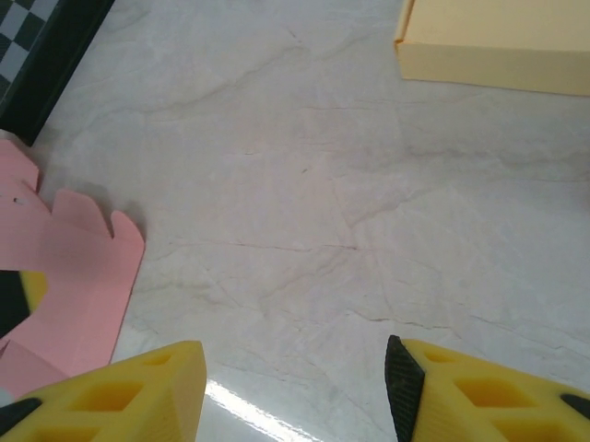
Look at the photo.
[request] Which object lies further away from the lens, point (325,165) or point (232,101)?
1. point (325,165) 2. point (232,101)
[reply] 2
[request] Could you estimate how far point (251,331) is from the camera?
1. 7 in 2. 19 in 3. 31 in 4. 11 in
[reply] 4
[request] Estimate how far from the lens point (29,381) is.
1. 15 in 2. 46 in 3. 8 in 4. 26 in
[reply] 1
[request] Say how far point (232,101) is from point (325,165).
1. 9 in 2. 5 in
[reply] 2
